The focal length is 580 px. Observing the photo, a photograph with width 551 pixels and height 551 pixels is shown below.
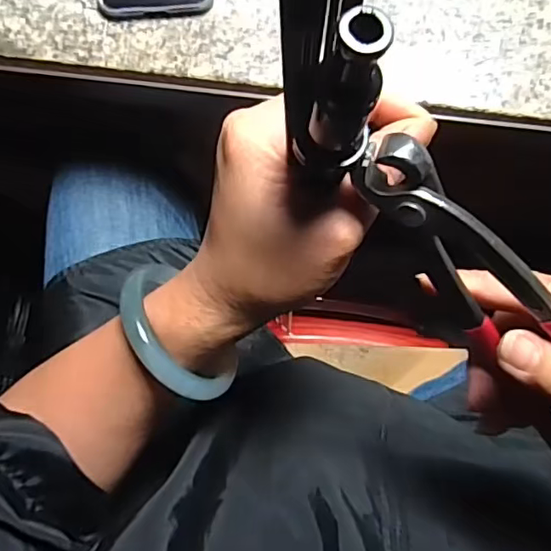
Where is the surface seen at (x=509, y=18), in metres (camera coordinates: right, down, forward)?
(0.160, -0.175, 0.368)

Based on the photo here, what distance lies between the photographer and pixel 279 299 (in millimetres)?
228

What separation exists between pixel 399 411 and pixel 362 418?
1.55 inches

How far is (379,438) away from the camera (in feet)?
1.336

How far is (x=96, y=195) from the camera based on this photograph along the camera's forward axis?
0.514m

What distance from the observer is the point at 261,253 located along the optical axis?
215 mm

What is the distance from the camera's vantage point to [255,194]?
0.680 ft

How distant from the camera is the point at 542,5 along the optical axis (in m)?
0.367

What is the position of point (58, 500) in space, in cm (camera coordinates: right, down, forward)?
(-10.5, 10.7, 30.9)

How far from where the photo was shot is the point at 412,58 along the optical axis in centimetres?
36.8

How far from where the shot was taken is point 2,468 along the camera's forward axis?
284 mm

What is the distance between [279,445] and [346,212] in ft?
0.598

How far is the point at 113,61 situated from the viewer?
38.0cm

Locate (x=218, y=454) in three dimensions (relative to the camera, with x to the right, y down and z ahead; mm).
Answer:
(-28, 90, 319)

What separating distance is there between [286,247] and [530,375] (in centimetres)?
10.4
